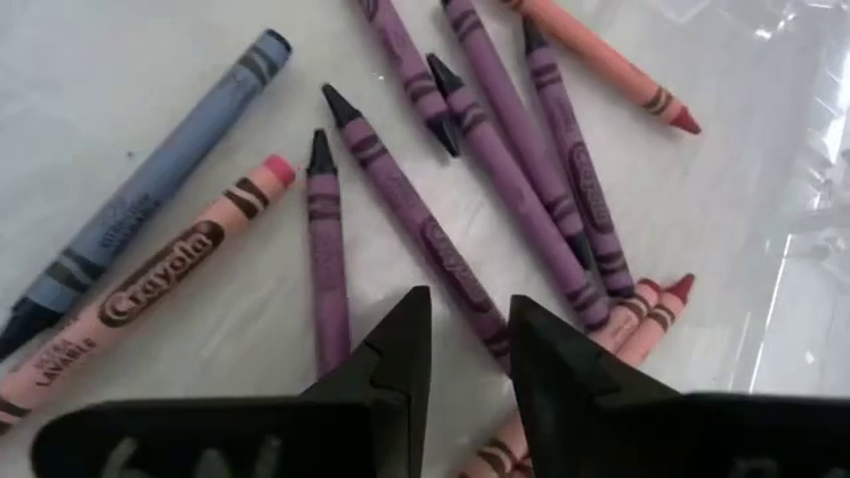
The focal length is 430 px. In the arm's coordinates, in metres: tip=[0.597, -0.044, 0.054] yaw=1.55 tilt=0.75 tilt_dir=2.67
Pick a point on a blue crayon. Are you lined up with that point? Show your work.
Blue crayon: at (98, 244)
Where the gripper would land if lowered vertically: (459, 315)
Gap right in the image: about -0.082 m
Gap up in the image: about 0.010 m
Image right, in the arm's axes = (cos(yaw), sin(yaw)) = (cos(1.55), sin(1.55)) = (0.021, 1.000)
Image up, in the arm's axes = (-sin(yaw), cos(yaw)) = (-1.000, 0.021)
Move = gap right * image right + gap up * image up = -0.082 * (0.021, 1.000) + 0.010 * (-1.000, 0.021) = (-0.012, -0.082) m
Goal = tip + move = (0.597, -0.044) + (-0.012, -0.082) = (0.585, -0.126) m
Distance to move = sqrt((-0.012)^2 + (-0.082)^2) = 0.083 m
Lined up (within 0.02 m)? 0.083 >= 0.02, so no
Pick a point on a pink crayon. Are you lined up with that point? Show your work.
Pink crayon: at (98, 327)
Where the gripper would land if lowered vertically: (459, 315)
Gap right in the image: about -0.080 m
Gap up in the image: about -0.007 m
Image right, in the arm's axes = (cos(yaw), sin(yaw)) = (cos(1.55), sin(1.55)) = (0.021, 1.000)
Image up, in the arm's axes = (-sin(yaw), cos(yaw)) = (-1.000, 0.021)
Move = gap right * image right + gap up * image up = -0.080 * (0.021, 1.000) + (-0.007) * (-1.000, 0.021) = (0.005, -0.080) m
Goal = tip + move = (0.597, -0.044) + (0.005, -0.080) = (0.602, -0.124) m
Distance to move = sqrt(0.005^2 + (-0.080)^2) = 0.080 m
Lined up (within 0.02 m)? 0.080 >= 0.02, so no
